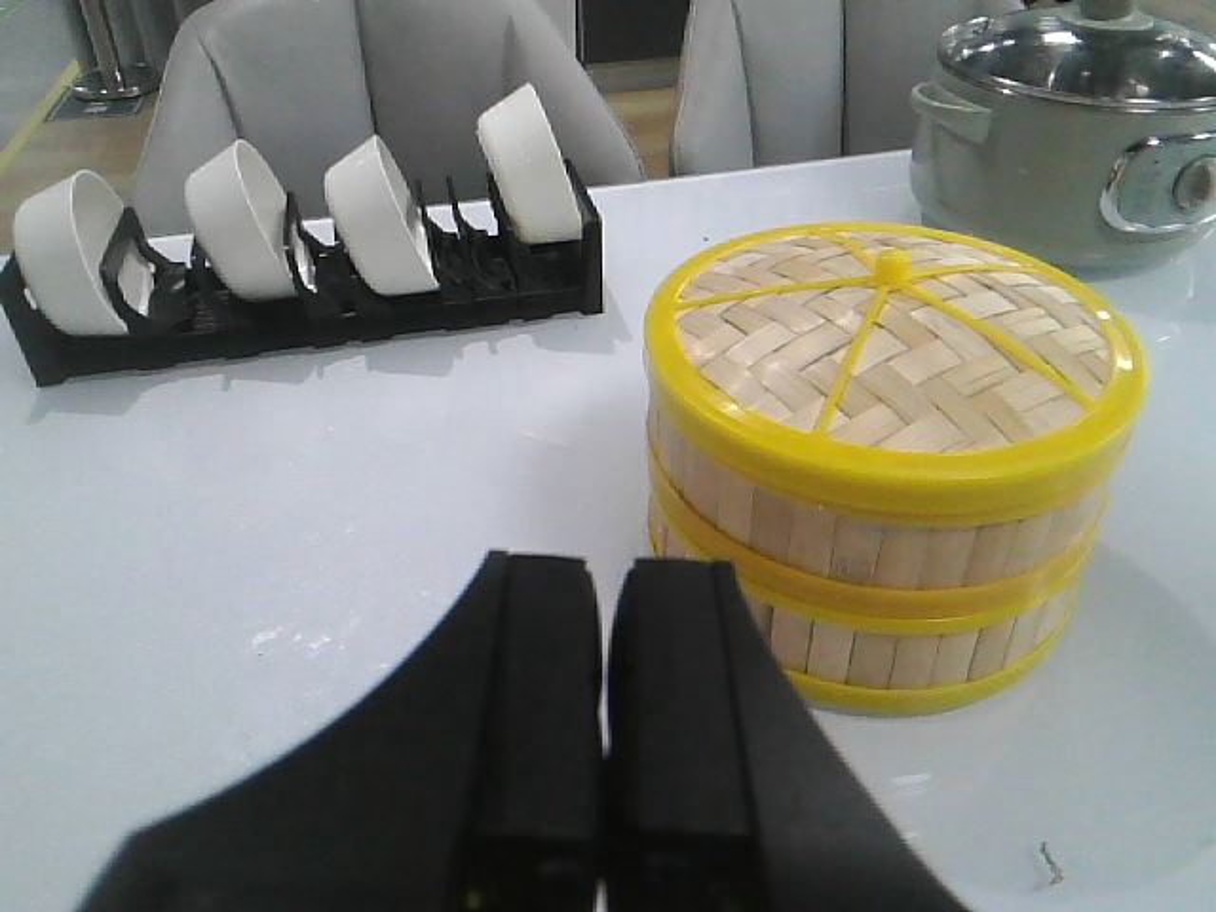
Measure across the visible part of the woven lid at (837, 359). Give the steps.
Real size ≈ 20.6 cm
Edge pixels: (646, 326), (1135, 412)
Apparent size = √((1135 - 646)² + (412 - 326)²) = 497 px
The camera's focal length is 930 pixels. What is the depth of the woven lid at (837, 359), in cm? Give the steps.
Depth = focal length × real size / apparent size = 930 × 20.6 / 497 = 38.5 cm
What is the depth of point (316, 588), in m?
0.492
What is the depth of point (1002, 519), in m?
0.361
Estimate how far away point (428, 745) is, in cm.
7.5
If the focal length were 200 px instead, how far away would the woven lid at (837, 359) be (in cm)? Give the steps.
Depth = focal length × real size / apparent size = 200 × 20.6 / 497 = 8.3 cm
